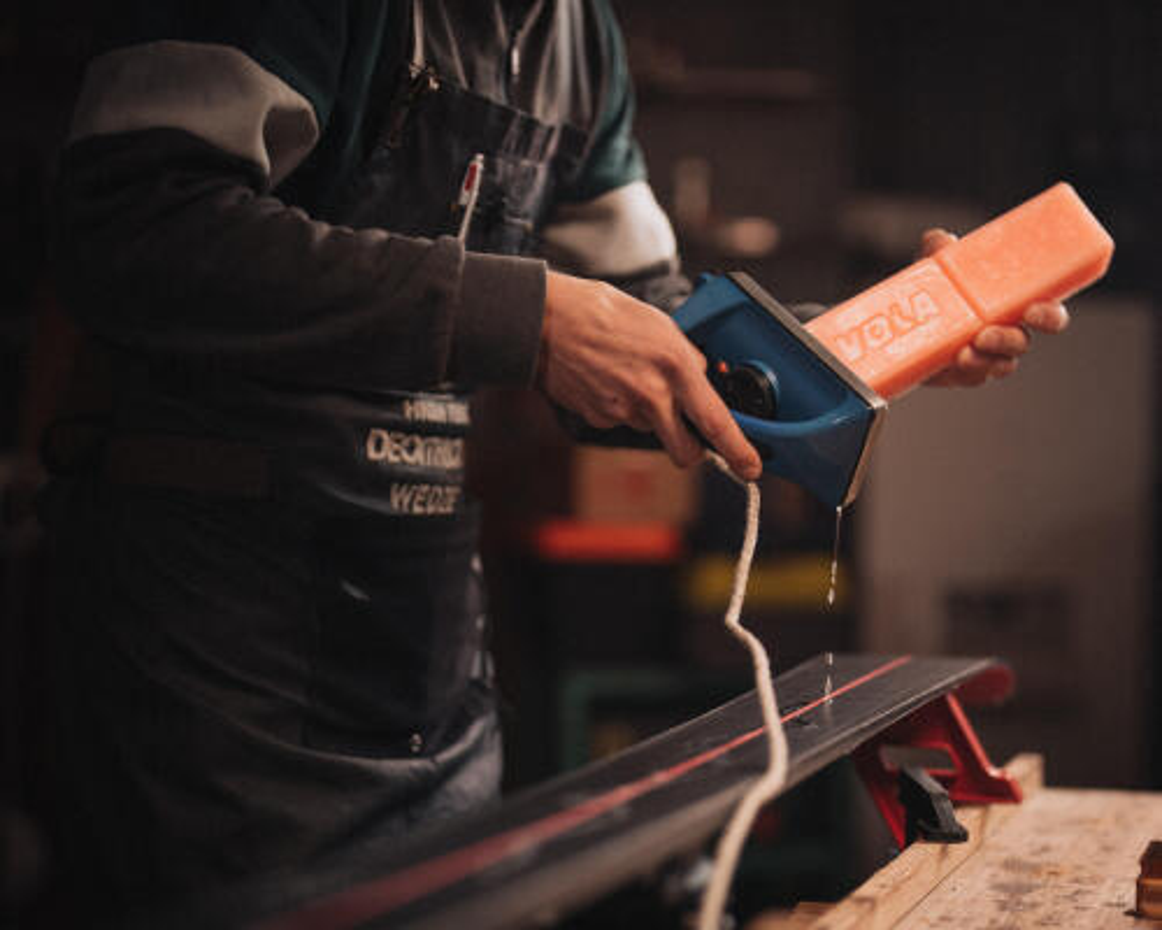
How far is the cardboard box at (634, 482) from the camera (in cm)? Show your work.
Endpoints: (571, 484), (697, 489)
Actual size ≈ 27.0 cm
Apparent size = √((697 - 571)² + (489 - 484)²) = 126 px
Focal length ≈ 1360 px
Distance = focal length · actual size / apparent size = 1360 · 27.0 / 126 = 291.4 cm
